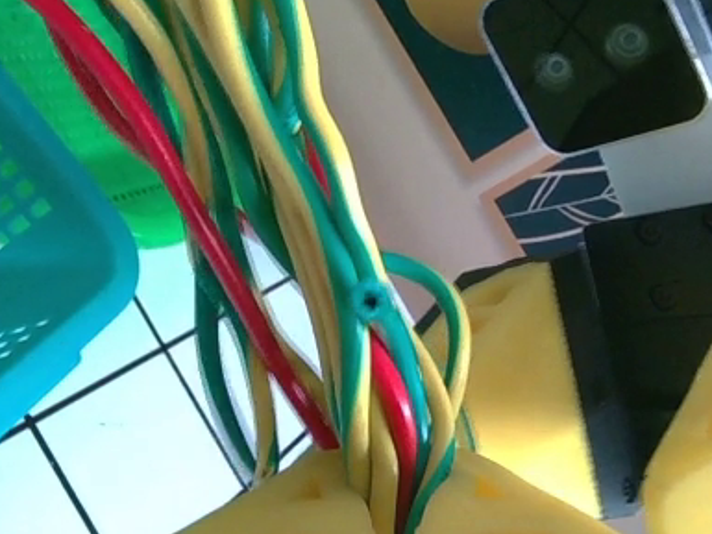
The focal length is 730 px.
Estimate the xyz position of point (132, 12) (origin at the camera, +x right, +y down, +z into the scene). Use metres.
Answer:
(-0.023, -0.027, 0.075)

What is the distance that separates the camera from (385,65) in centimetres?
71.7

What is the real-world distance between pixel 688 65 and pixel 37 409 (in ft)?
1.126

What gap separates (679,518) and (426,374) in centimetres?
3.6

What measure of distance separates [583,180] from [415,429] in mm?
626

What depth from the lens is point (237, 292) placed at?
0.282 ft

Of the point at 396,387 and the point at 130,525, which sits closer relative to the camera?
the point at 396,387

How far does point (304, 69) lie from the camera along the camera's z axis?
0.076m

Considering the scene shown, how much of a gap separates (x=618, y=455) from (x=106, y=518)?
0.963ft

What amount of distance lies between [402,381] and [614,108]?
10.4 cm

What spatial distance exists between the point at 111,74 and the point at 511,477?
64mm

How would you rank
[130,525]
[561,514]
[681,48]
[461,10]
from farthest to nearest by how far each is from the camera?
[461,10]
[130,525]
[681,48]
[561,514]

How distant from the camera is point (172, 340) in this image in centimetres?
46.3

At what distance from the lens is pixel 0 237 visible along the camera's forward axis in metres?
0.314

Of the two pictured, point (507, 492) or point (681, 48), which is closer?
point (507, 492)

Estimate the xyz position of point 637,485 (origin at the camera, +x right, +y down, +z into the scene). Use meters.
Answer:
(0.066, 0.051, 0.171)

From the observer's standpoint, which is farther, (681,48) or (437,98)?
(437,98)

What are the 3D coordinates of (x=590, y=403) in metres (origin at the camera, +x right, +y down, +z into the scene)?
(0.052, 0.030, 0.163)

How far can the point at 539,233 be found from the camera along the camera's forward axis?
0.696m

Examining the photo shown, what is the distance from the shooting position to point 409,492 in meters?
0.081

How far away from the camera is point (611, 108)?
0.519 feet

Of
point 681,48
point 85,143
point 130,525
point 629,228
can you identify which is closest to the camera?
point 681,48

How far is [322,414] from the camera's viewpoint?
3.49 inches
